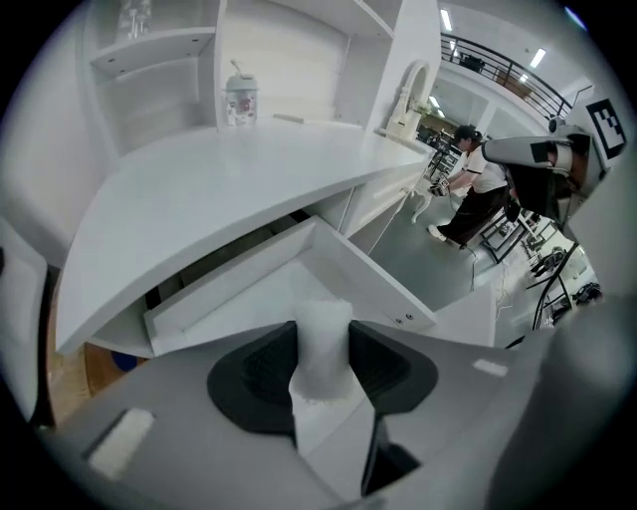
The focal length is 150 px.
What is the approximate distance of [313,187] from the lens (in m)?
0.14

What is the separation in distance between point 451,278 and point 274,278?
68.81 inches

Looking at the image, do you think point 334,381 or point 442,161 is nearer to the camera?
point 334,381

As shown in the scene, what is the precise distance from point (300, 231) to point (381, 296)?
194 mm

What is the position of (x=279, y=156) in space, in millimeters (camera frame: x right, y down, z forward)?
(-55, -126, 176)

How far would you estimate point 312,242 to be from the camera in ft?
1.09

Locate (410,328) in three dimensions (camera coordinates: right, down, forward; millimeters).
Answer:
(171, 145, 243)

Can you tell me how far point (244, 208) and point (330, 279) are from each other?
0.24 meters

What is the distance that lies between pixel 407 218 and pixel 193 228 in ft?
6.70

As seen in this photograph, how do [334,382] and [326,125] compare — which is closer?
[334,382]

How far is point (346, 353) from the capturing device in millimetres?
87

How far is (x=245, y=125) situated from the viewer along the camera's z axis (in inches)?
12.58

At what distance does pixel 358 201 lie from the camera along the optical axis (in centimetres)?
24.8

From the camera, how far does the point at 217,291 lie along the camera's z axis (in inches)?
7.90

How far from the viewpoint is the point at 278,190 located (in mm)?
125

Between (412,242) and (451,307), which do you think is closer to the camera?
(451,307)

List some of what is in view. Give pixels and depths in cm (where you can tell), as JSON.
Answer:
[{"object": "open drawer", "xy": [288, 284], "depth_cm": 28.3}, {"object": "person", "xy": [475, 189]}]

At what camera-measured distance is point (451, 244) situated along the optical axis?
1617 mm
